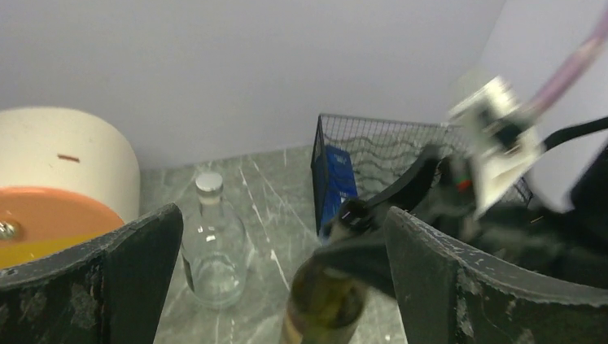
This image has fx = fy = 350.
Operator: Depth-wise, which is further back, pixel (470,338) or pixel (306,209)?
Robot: pixel (306,209)
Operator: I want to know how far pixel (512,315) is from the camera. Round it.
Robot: 6 cm
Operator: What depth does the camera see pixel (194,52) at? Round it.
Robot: 63 cm
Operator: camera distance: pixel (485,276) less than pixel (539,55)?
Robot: yep
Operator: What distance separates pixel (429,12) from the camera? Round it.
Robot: 77 cm
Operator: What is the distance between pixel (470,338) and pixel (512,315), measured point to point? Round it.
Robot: 2 cm
